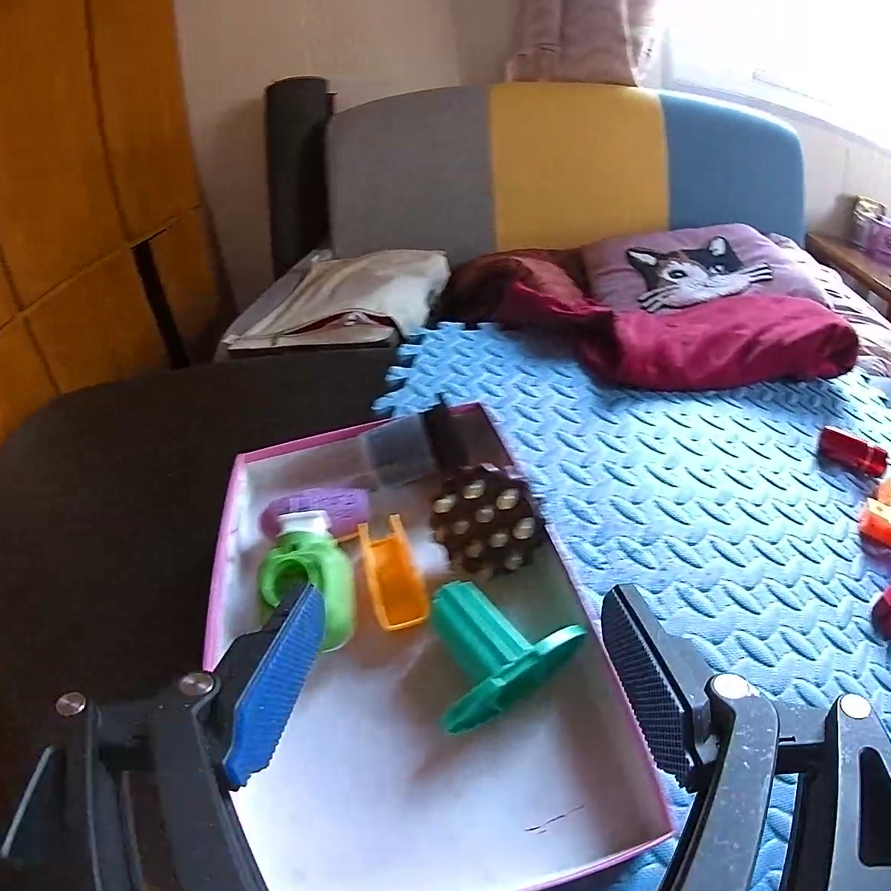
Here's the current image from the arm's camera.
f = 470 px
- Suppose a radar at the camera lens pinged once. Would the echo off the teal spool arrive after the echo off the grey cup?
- no
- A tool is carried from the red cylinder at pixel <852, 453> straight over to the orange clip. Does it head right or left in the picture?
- left
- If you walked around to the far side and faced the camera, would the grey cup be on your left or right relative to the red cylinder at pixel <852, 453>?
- right
